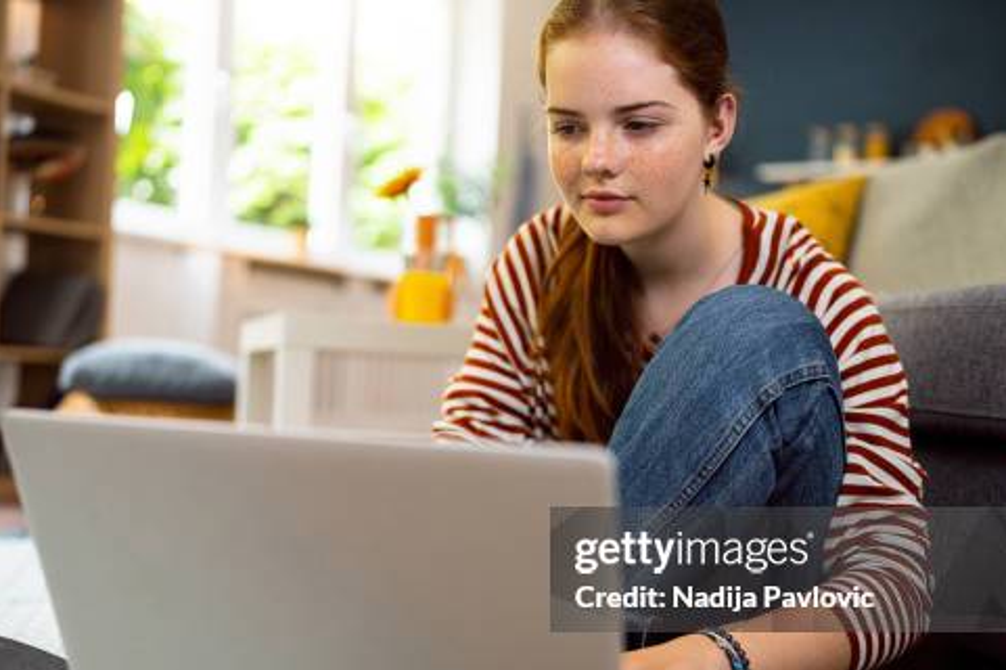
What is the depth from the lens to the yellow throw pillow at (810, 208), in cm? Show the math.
Opposite edges: (752, 199), (862, 199)
Actual size parallel to the image plane ≈ 19.8 cm
Apparent size = 862 - 752 = 110 px
Focal length ≈ 1170 px
Distance = focal length * actual size / apparent size = 1170 * 19.8 / 110 = 210.6 cm
